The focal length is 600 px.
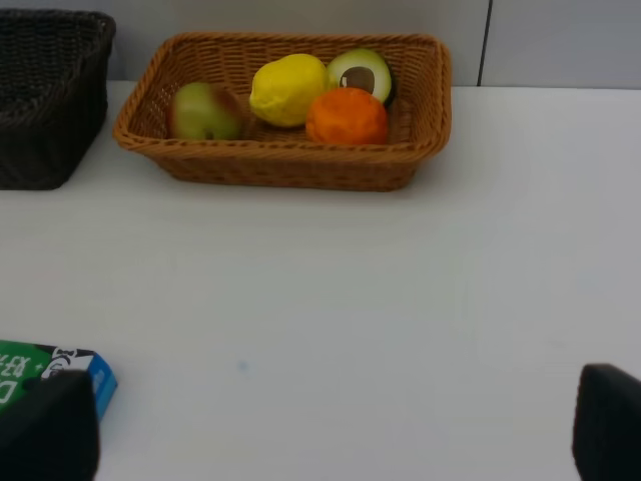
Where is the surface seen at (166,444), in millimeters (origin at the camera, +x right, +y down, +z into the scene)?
(-99, 130, 397)

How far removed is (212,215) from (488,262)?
243mm

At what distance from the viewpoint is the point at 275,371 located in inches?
16.91

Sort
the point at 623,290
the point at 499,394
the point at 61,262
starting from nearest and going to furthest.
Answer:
the point at 499,394, the point at 623,290, the point at 61,262

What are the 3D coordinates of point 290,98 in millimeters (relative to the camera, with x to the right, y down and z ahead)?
(-26, -137, 565)

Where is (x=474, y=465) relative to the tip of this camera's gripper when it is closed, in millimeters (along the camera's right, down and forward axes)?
(91, 105, 255)

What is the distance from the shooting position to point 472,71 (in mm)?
649

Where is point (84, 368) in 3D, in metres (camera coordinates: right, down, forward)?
(-0.151, 0.079, 0.392)

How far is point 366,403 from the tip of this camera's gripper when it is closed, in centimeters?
29.9

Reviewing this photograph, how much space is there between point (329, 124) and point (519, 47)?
0.784ft

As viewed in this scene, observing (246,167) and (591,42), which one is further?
(591,42)

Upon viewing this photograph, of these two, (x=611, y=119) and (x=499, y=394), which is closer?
(x=499, y=394)

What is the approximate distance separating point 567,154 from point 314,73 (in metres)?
0.250

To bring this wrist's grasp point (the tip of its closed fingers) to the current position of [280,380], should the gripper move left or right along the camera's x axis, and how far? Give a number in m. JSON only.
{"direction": "left", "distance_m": 0.031}

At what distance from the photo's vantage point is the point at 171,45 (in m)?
0.623

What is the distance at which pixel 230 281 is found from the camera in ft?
1.609

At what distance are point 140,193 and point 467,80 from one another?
363 mm

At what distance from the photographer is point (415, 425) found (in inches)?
15.55

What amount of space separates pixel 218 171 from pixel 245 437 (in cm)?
24.8

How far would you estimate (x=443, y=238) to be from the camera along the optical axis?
509 mm

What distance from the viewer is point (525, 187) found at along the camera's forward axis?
54.7cm

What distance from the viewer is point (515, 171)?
56.3 cm

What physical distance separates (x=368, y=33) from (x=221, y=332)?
356 mm

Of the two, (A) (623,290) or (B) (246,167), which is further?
(B) (246,167)

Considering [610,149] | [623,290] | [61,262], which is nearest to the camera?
[623,290]

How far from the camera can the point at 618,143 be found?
1.905 ft

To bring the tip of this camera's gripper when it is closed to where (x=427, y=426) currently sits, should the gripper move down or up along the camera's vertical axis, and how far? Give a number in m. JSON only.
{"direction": "down", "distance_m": 0.087}
